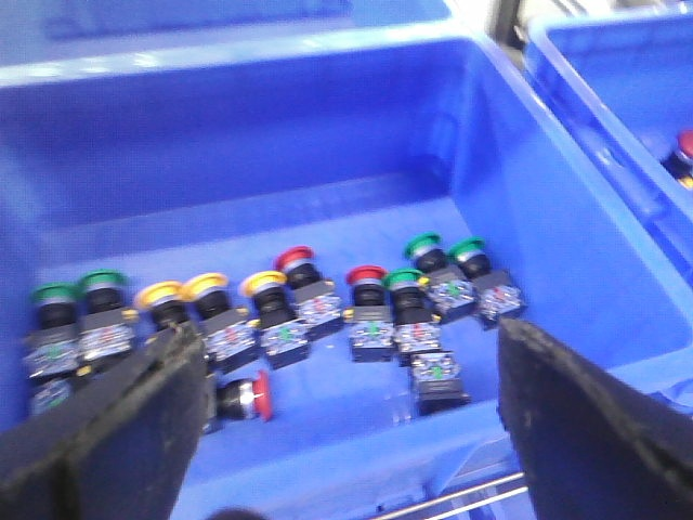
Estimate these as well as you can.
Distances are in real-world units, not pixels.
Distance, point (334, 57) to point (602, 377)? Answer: The distance is about 39.0 cm.
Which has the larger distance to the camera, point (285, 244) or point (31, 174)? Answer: Point (285, 244) is further.
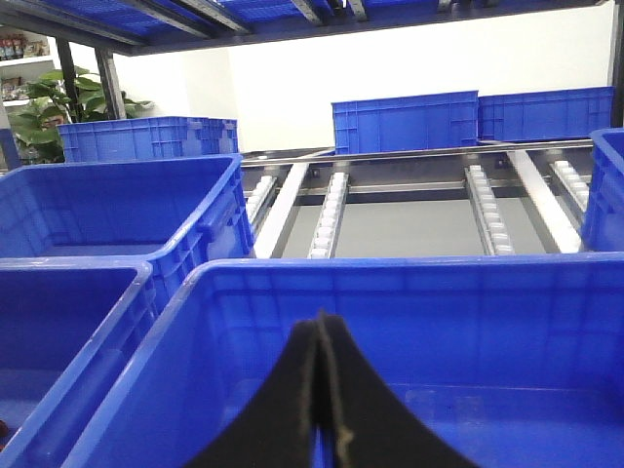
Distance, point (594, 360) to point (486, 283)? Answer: The distance is about 13.7 cm.
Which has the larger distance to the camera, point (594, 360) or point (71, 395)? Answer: Point (594, 360) is further.
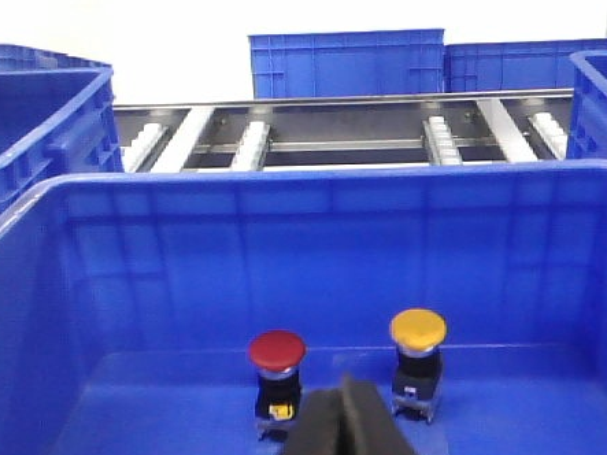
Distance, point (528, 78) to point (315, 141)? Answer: The distance is about 77.7 cm.
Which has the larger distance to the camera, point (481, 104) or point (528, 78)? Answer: Point (528, 78) is further.
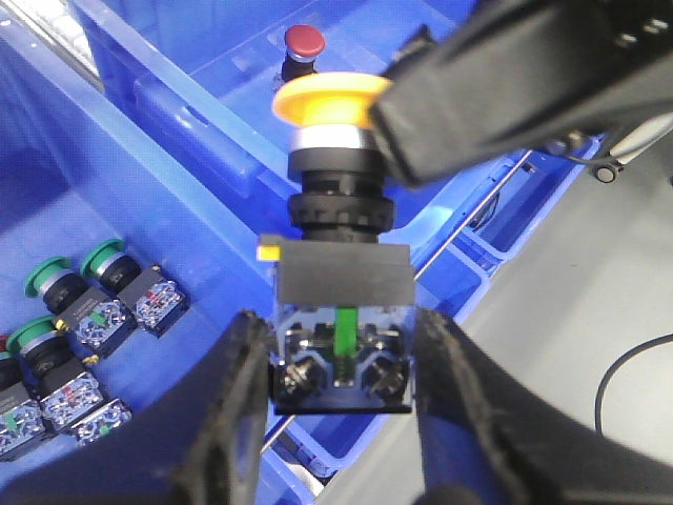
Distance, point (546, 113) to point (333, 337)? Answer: The distance is about 7.2 cm.
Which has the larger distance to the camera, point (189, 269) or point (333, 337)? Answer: Point (189, 269) is further.
